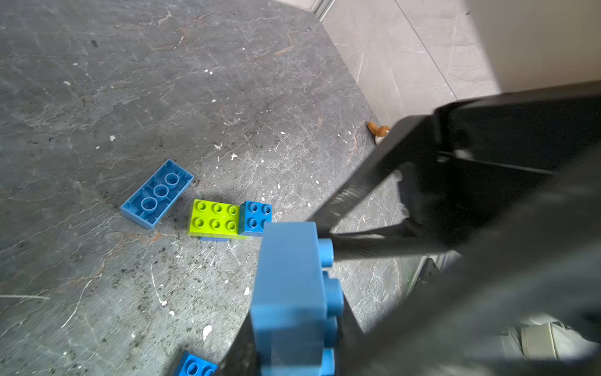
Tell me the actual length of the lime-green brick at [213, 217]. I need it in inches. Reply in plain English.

Around 2 inches, longest side.

